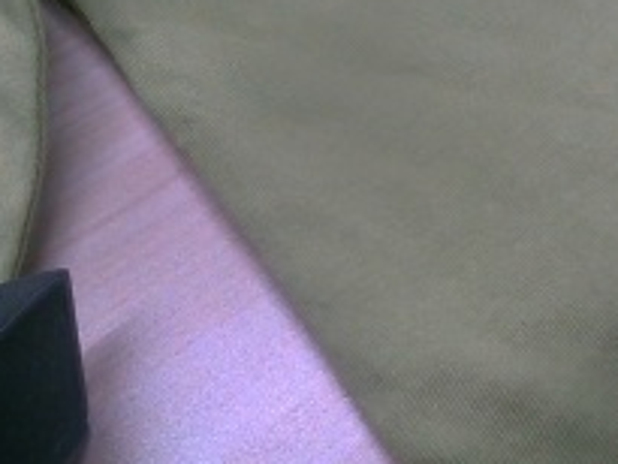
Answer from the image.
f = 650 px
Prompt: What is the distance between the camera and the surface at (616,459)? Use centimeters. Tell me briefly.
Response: About 9.1 cm.

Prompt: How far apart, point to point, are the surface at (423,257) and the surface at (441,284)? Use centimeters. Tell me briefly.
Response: Approximately 0.6 cm.

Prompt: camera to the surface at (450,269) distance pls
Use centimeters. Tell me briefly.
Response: I'd say 10.6 cm.

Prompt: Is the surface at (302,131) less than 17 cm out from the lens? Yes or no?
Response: Yes

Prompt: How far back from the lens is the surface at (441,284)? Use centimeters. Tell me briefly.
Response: It's about 10.5 cm away.

